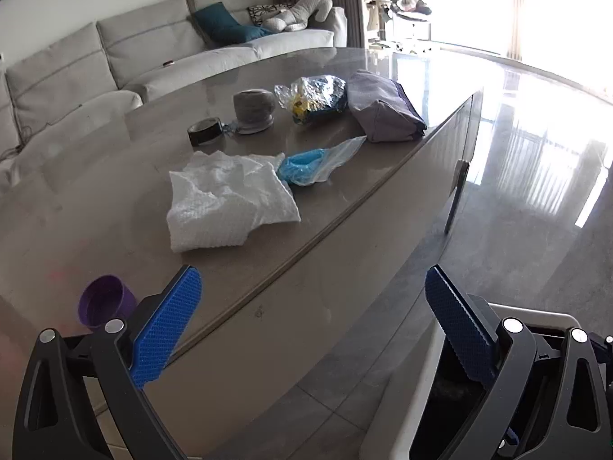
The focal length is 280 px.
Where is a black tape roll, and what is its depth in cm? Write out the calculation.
Pixel: (204, 133)
Opposite edges: (188, 138), (222, 123)
Span in pixels = sqrt((222 - 188)^2 + (138 - 123)^2) = 37 px
Physical span: about 4.8 cm
Distance = focal length * physical span / span in pixels = 280 * 4.8 / 37 = 36.3 cm
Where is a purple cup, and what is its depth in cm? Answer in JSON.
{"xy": [105, 304], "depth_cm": 15.2}
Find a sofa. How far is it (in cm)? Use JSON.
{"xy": [130, 45], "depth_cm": 134.8}
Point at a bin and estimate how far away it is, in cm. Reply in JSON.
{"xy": [404, 423], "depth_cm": 17.1}
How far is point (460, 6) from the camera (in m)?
2.728
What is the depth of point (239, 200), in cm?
18.0
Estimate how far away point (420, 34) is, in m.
3.319
